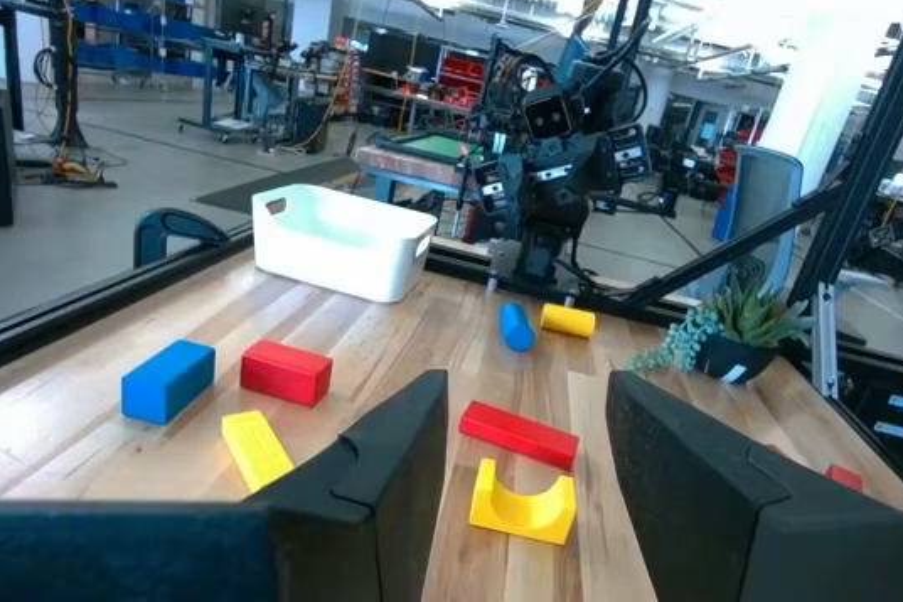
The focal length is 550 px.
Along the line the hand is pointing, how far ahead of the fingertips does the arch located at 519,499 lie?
18.9 cm
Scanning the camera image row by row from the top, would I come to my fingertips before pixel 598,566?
yes
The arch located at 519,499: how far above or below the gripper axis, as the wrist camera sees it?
down 18.2 cm
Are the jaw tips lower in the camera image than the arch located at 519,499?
no
